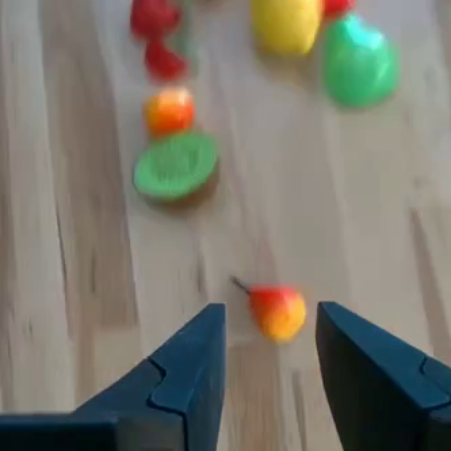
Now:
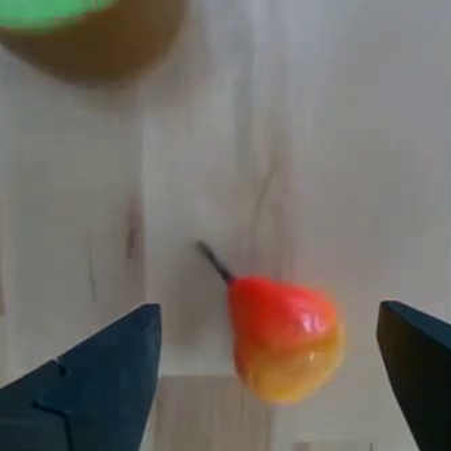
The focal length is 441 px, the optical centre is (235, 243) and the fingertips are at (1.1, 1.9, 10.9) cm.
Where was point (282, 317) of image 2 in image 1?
[276, 300]
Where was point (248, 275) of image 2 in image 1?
[257, 289]
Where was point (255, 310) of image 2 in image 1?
[263, 302]
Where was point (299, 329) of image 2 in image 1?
[285, 304]
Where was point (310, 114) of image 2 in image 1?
[274, 212]
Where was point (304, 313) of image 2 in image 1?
[286, 297]
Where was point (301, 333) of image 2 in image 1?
[286, 306]
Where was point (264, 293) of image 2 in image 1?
[266, 293]
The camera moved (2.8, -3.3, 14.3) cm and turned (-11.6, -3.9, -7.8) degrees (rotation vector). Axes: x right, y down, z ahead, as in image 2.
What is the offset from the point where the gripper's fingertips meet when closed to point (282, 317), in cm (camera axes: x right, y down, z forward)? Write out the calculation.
Same point in image 1: (276, 300)
Lens distortion: small
With the camera's turn undone = (276, 300) rotated by (11.6, 3.9, 7.8) degrees = (304, 218)
Parallax in y = 218 - 317 = -99 px
Pixels from centre = 218 - 243 = -25 px
Depth = (focal length * move down - pixels from centre * move ahead) / parallax = (441 * (-3.3) - (-25) * 14.3) / (-99) = (-1455.3 - (-357.5)) / (-99) = -1097.8 / (-99) = 11.1 cm
Right of the camera = (x - centre x) * depth / focal length = (282 - 235) * 11.1 / 441 = 1.2 cm
Down from the camera = (y - centre y) * depth / focal length = (317 - 243) * 11.1 / 441 = 1.9 cm
Offset = (right, down, depth) - fingertips = (1.2, 1.9, 11.1) - (1.1, 1.9, 10.9) = (0.1, 0.0, 0.2) cm
Would the fingertips close on that exact spot? yes
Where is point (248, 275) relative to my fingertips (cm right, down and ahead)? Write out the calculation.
Same point in image 1: (257, 289)
Lens distortion: small
With the camera's turn undone = (257, 289) rotated by (11.6, 3.9, 7.8) degrees = (287, 204)
Parallax in y = 204 - 275 = -71 px
Pixels from centre = 204 - 243 = -39 px
Depth = (focal length * move down - pixels from centre * move ahead) / parallax = (441 * (-3.3) - (-39) * 14.3) / (-71) = (-1455.3 - (-557.7)) / (-71) = -897.6 / (-71) = 12.6 cm
Right of the camera = (x - centre x) * depth / focal length = (248 - 235) * 12.6 / 441 = 0.4 cm
Down from the camera = (y - centre y) * depth / focal length = (275 - 243) * 12.6 / 441 = 0.9 cm
Offset = (right, down, depth) - fingertips = (0.4, 0.9, 12.6) - (1.1, 1.9, 10.9) = (-0.7, -1.0, 1.7) cm
Would the fingertips close on that exact spot? no
